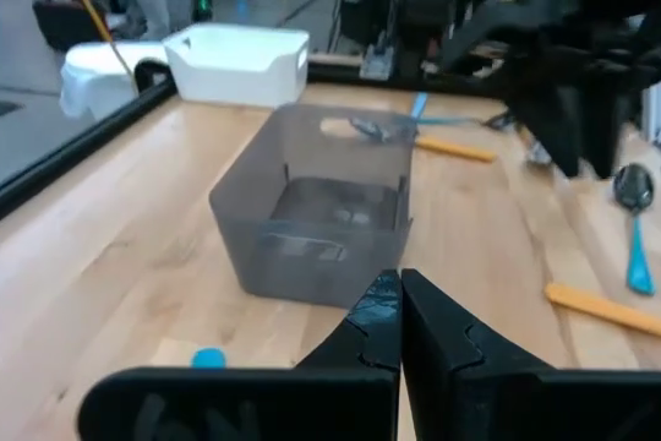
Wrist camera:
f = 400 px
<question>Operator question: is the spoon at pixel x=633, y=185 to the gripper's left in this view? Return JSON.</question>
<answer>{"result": false}</answer>
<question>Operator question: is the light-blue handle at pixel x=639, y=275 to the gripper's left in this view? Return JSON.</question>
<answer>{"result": false}</answer>
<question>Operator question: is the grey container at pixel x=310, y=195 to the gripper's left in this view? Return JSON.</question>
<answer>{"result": true}</answer>
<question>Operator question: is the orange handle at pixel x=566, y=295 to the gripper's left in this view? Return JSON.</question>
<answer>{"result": false}</answer>
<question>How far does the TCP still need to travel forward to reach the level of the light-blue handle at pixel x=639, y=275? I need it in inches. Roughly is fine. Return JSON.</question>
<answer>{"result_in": 8}</answer>
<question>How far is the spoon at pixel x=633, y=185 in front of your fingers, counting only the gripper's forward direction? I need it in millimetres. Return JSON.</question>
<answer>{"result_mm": 325}</answer>
